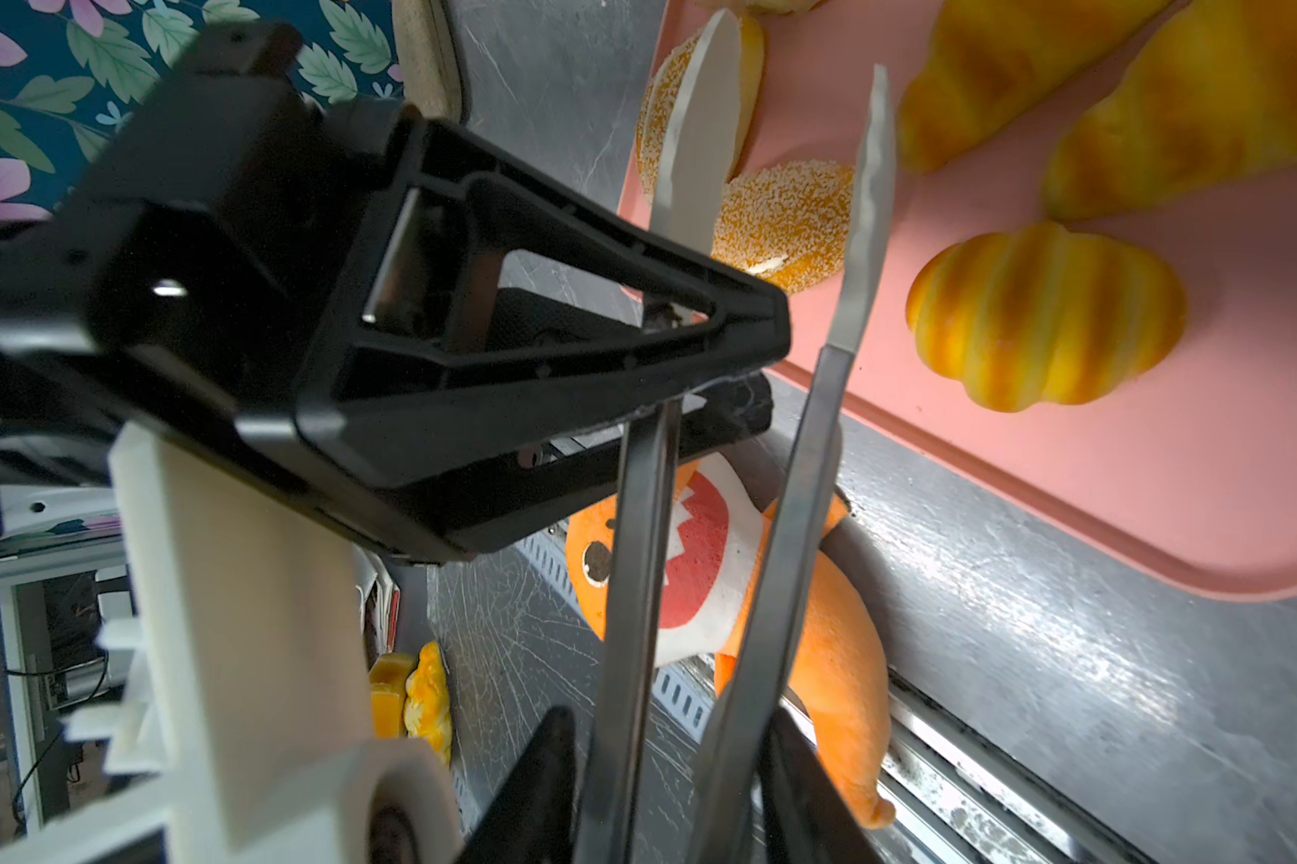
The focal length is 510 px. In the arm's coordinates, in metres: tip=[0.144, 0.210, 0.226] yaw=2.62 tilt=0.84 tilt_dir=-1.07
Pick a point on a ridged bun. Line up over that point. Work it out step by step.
Ridged bun: at (1046, 316)
Spot straight below the gripper: (658, 732)
Gap right in the picture ≈ 0.034 m
Gap up in the picture ≈ 0.085 m
Picture right, in the arm's axes = (cos(yaw), sin(yaw)) = (cos(2.62), sin(2.62)) = (-0.867, 0.498)
Picture up, in the arm's axes = (-sin(yaw), cos(yaw)) = (-0.498, -0.867)
Move = gap right · picture right + gap up · picture up = 0.034 · (-0.867, 0.498) + 0.085 · (-0.498, -0.867) = (-0.072, -0.057) m
Goal = tip + move = (0.144, 0.210) + (-0.072, -0.057) = (0.072, 0.153) m
Distance to move = √((-0.072)² + (-0.057)²) = 0.092 m
Lined up before moving (within 0.02 m)? 0.092 ≥ 0.02, so no
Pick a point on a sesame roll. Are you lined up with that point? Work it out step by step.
Sesame roll: at (785, 221)
Spot straight below the gripper: (658, 732)
Gap right in the picture ≈ -0.068 m, after correcting for the viewing angle (in raw pixels, the point is right of the landing spot)
Gap up in the picture ≈ 0.138 m
Picture right, in the arm's axes = (cos(yaw), sin(yaw)) = (cos(2.62), sin(2.62)) = (-0.867, 0.498)
Picture up, in the arm's axes = (-sin(yaw), cos(yaw)) = (-0.498, -0.867)
Move = gap right · picture right + gap up · picture up = -0.068 · (-0.867, 0.498) + 0.138 · (-0.498, -0.867) = (-0.010, -0.154) m
Goal = tip + move = (0.144, 0.210) + (-0.010, -0.154) = (0.134, 0.056) m
Distance to move = √((-0.010)² + (-0.154)²) = 0.154 m
Lined up (within 0.02 m)? 0.154 ≥ 0.02, so no
